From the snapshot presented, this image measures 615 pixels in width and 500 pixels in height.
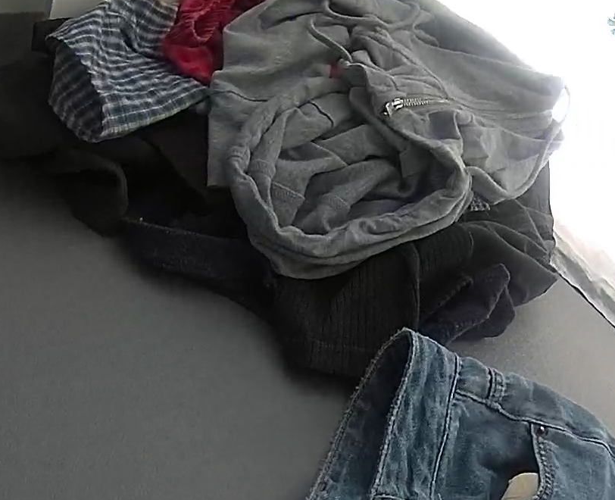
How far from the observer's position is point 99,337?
12.23 inches

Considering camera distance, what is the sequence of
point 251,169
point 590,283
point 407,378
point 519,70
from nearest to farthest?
1. point 407,378
2. point 251,169
3. point 519,70
4. point 590,283

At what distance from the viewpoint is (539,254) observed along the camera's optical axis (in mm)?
473

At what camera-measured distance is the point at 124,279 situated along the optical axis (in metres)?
0.359

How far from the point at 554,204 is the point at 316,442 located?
1.796 feet

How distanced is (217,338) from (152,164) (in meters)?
0.137

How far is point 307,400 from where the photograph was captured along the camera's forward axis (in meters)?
0.333

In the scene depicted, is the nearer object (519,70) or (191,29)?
(191,29)

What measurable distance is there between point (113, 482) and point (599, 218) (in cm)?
66.1

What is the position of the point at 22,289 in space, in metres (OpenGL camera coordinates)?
(-0.175, -0.016, -0.317)

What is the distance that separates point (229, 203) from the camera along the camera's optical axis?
382mm

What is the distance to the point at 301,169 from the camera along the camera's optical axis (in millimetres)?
384

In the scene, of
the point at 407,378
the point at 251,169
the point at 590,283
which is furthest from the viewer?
the point at 590,283

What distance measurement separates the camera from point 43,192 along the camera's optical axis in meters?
0.402

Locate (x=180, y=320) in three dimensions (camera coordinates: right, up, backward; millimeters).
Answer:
(-80, -42, -348)

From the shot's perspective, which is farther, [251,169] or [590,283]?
[590,283]

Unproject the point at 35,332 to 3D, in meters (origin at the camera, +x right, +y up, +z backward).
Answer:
(-0.155, -0.040, -0.295)

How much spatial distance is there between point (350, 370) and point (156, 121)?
0.745ft

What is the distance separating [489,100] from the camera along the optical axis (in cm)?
50.3

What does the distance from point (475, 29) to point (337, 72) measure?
18.6 cm

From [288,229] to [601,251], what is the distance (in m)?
0.506

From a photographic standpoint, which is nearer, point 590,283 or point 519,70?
point 519,70

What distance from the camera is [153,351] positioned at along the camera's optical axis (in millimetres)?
319
